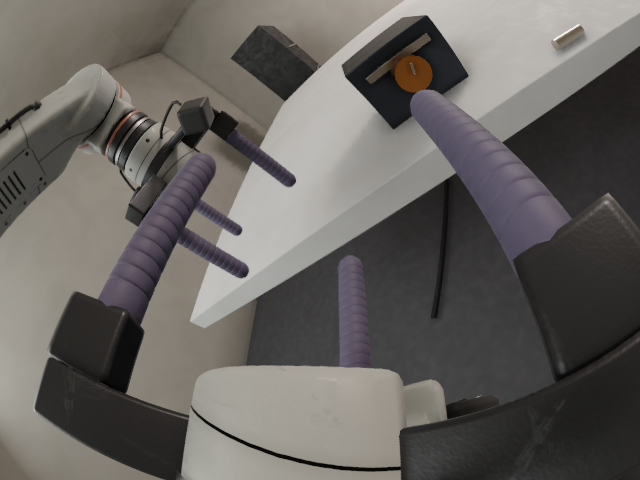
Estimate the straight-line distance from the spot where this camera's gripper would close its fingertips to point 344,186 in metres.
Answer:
0.25

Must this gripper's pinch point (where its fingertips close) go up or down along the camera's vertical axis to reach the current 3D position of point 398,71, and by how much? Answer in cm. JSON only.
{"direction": "up", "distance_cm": 18.3}

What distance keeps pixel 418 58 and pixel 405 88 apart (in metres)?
0.05

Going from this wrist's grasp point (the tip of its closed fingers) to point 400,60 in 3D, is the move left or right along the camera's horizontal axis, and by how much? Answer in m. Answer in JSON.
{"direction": "right", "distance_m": 0.099}

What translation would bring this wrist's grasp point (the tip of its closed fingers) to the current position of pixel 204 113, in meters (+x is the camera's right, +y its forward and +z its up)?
(-0.093, 0.034, 0.068)

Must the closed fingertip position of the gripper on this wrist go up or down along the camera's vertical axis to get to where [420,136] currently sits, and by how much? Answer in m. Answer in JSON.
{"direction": "up", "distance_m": 0.102}

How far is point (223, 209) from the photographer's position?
228.6 centimetres

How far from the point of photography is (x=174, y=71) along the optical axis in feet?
8.67

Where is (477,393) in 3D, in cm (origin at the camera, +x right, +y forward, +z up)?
(50.6, 61.8, -49.3)

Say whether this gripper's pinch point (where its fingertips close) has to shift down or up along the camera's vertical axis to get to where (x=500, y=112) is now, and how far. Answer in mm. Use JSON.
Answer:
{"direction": "up", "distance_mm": 115}

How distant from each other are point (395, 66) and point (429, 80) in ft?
0.16

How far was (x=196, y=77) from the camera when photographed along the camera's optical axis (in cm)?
295.9

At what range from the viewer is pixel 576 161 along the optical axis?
25.69 inches

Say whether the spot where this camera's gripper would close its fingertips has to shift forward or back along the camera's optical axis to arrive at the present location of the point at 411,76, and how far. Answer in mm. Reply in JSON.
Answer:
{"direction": "forward", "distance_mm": 135}

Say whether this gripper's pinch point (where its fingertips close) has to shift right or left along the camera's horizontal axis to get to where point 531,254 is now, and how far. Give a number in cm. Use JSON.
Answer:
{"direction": "right", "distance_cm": 3.4}

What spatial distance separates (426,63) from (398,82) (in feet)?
0.15

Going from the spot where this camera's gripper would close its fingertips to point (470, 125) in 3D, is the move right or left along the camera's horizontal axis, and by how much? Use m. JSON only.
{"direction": "right", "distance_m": 0.041}

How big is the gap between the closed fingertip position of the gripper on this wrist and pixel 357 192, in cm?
21.1

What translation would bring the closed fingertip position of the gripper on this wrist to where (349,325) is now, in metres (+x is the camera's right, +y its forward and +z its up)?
(0.014, 0.001, -0.079)

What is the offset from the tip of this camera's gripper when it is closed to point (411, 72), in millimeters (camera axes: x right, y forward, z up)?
(115, 131, 183)
